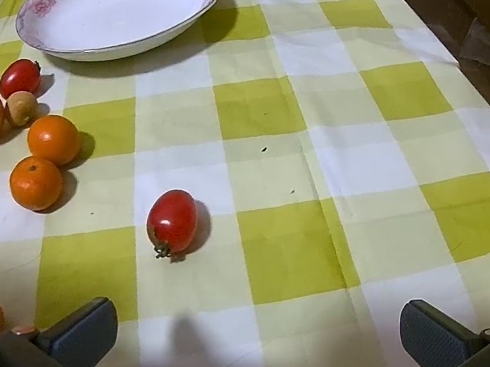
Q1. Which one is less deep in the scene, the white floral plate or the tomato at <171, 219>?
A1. The tomato is in front.

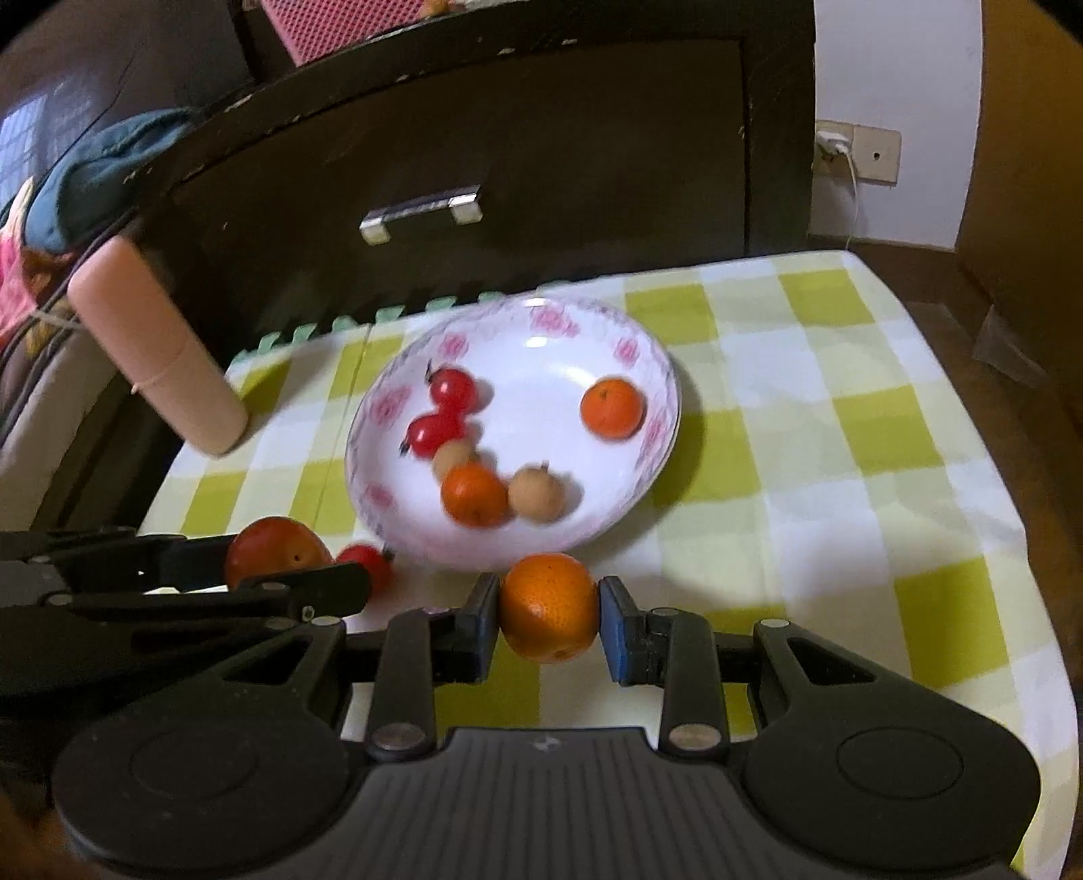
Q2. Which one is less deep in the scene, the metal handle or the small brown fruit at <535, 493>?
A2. The small brown fruit is in front.

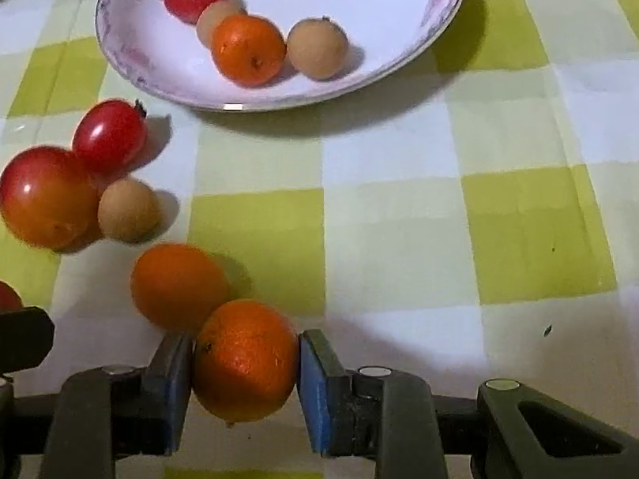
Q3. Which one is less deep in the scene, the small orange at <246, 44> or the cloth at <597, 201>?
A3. The cloth is in front.

